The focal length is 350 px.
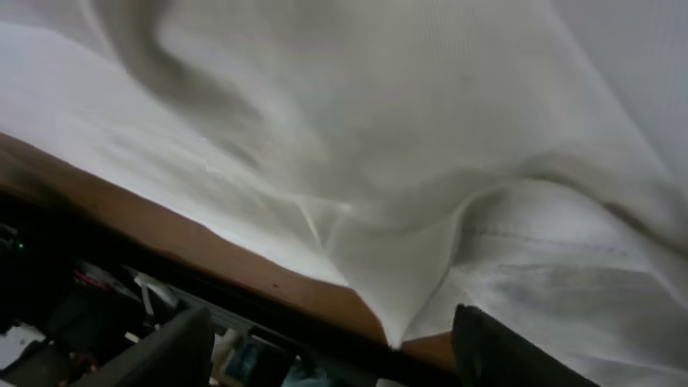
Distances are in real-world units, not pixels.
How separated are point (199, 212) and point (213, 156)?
46mm

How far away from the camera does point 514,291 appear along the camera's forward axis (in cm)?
9.6

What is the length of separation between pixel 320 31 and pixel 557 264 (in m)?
0.077

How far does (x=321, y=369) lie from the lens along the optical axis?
9.39 inches

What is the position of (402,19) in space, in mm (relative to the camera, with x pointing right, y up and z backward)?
(12, 32, -65)

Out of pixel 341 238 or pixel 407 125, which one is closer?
pixel 407 125

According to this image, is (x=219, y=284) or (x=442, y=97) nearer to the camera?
(x=442, y=97)

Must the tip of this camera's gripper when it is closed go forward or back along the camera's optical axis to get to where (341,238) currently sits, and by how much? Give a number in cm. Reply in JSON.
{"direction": "forward", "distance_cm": 1.9}

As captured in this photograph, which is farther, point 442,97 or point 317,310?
point 317,310

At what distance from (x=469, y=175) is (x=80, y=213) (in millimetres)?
319

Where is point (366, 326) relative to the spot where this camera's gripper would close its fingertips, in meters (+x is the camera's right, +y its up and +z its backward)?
(0.015, -0.044, -0.110)

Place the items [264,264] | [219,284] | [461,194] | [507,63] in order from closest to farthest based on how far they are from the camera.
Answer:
1. [507,63]
2. [461,194]
3. [264,264]
4. [219,284]

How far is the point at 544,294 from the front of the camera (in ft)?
0.300

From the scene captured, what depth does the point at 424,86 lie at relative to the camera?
7.3 centimetres

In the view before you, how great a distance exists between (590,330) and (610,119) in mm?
55

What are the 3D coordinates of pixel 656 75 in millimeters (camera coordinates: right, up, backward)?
(51, 19, -55)

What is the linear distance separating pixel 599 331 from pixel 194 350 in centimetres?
9.8

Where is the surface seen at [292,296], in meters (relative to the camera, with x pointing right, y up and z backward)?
(-0.030, -0.065, -0.220)

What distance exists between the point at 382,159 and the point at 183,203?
11.4cm

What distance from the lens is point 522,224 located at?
0.267 feet

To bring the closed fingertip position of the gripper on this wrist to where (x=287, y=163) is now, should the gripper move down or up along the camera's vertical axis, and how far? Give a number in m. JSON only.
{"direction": "up", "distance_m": 0.043}

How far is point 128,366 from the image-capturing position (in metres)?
0.060

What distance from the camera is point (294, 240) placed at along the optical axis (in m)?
0.140

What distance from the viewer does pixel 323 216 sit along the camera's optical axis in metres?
0.112

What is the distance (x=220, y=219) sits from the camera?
0.157 m

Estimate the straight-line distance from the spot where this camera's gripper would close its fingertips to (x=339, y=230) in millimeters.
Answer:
29

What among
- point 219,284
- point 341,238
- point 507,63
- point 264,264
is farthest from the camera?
point 219,284
